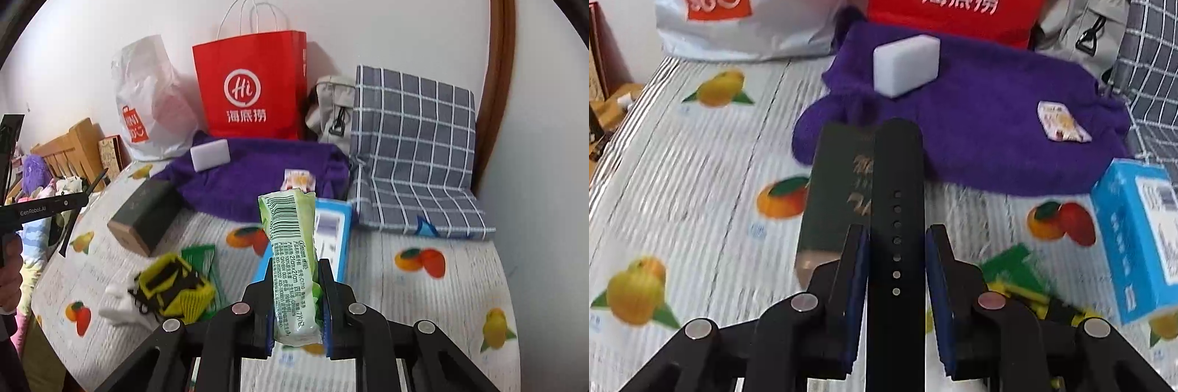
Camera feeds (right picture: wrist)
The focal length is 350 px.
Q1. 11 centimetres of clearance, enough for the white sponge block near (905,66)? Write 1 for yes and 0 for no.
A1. 1

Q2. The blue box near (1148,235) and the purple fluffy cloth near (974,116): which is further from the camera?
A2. the purple fluffy cloth

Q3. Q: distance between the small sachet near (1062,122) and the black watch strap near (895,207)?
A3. 34.3 centimetres

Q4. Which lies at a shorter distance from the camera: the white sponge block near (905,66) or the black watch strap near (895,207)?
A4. the black watch strap

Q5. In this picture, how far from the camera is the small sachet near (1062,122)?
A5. 39.7 centimetres

